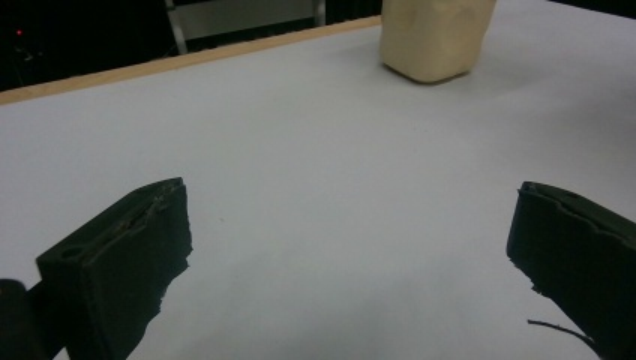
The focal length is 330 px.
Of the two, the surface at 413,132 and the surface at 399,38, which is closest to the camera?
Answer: the surface at 413,132
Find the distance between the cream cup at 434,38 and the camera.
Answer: 287 mm
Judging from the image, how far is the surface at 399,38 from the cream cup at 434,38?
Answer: 37 mm
